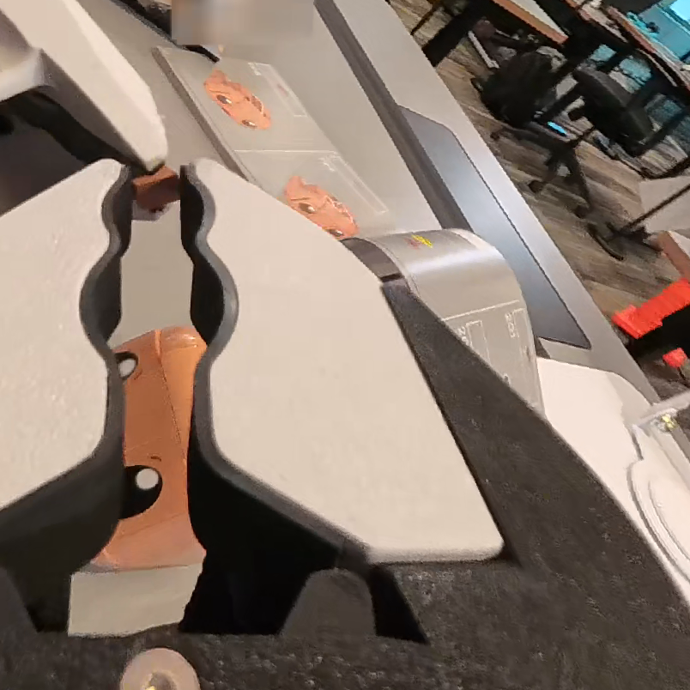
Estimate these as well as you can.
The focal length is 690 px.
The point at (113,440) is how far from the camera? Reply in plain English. Relative to the camera, the point at (113,440) sits at a depth of 2.9 inches.
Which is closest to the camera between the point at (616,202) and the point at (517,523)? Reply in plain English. Between the point at (517,523) and the point at (616,202), the nearer to the camera turns out to be the point at (517,523).
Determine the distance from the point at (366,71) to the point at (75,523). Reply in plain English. The direct distance between the point at (366,71) and the point at (75,523) works out to 25.8 inches.
